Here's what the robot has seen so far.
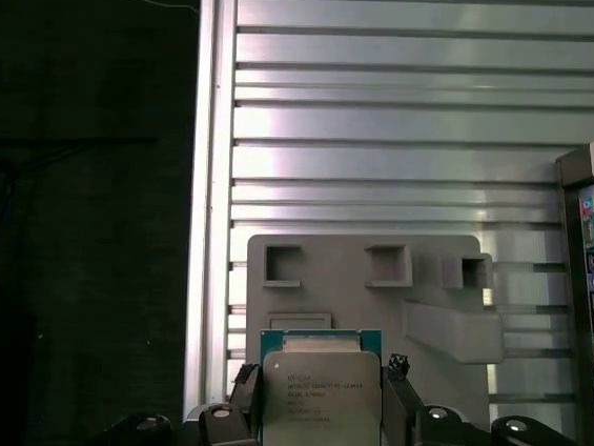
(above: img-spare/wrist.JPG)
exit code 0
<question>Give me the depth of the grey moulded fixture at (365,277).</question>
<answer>383 millimeters</answer>
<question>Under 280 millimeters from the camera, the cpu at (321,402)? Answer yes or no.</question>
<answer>Yes</answer>
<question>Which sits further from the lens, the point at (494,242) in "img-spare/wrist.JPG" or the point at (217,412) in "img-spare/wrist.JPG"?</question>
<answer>The point at (494,242) in "img-spare/wrist.JPG"</answer>
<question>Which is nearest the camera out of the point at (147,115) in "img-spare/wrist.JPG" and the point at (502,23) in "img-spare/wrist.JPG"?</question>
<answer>The point at (502,23) in "img-spare/wrist.JPG"</answer>
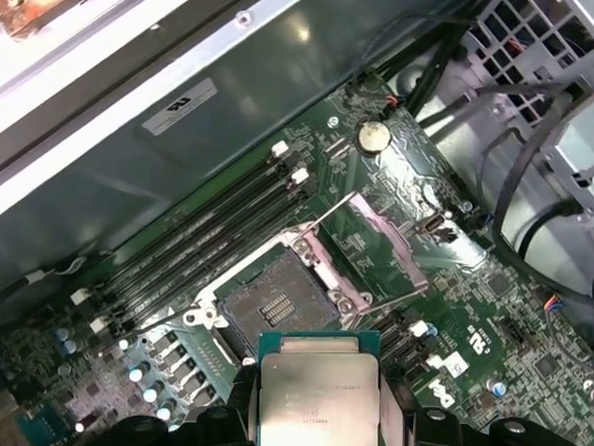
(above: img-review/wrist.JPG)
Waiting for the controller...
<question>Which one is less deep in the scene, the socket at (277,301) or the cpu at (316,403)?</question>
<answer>The cpu</answer>
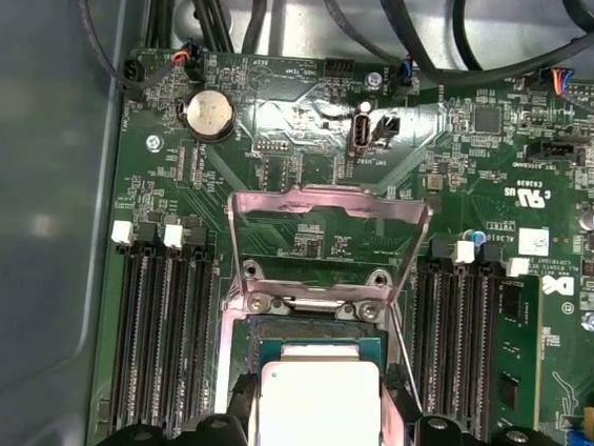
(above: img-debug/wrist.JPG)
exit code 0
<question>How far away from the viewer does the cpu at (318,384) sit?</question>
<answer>150 millimeters</answer>
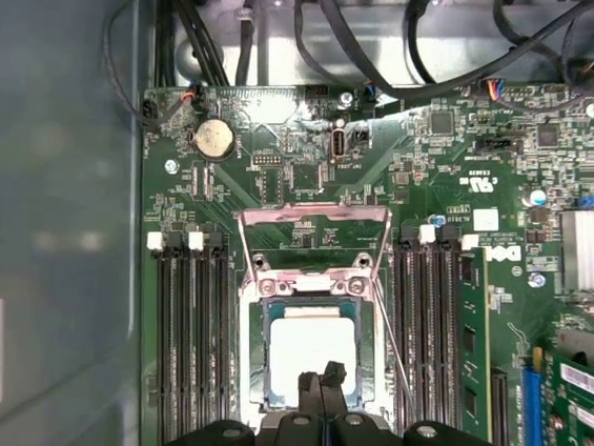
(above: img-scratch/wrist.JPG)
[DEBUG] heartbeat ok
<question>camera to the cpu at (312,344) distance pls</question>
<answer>214 millimeters</answer>
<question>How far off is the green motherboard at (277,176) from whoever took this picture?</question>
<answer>226 millimeters</answer>
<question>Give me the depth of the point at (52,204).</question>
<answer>146 millimeters</answer>
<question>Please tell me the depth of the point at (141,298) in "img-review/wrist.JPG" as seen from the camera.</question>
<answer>261 millimeters</answer>
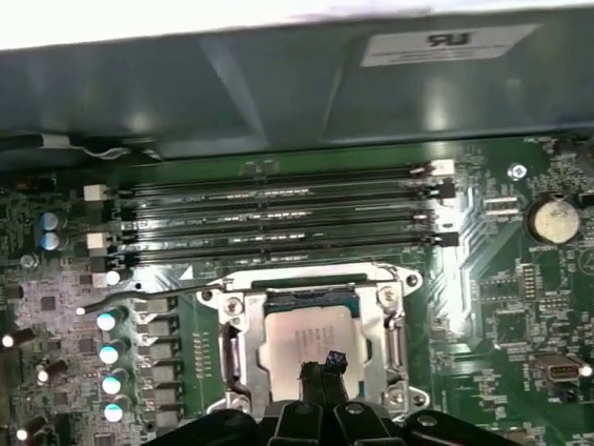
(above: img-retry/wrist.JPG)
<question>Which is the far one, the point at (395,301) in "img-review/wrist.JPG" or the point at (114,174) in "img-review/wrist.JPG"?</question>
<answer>The point at (395,301) in "img-review/wrist.JPG"</answer>
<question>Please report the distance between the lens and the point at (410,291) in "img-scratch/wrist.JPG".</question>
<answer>221 millimeters</answer>
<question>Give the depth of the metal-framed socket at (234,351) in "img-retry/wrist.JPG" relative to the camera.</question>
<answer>190 millimeters</answer>
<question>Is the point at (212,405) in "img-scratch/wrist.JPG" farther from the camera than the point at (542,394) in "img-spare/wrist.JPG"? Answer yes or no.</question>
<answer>No</answer>
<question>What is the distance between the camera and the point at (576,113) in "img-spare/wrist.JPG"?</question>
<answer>417 millimeters</answer>
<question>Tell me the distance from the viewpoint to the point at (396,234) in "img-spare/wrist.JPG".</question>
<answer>398 millimeters</answer>
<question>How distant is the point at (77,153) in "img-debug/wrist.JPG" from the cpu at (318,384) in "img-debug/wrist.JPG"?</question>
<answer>124 millimeters</answer>
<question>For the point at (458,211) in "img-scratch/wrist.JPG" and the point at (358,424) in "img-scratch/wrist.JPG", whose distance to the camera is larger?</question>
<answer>The point at (458,211) in "img-scratch/wrist.JPG"</answer>
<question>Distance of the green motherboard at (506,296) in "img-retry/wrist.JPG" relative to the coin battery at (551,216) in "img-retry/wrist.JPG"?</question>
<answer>42 millimeters</answer>
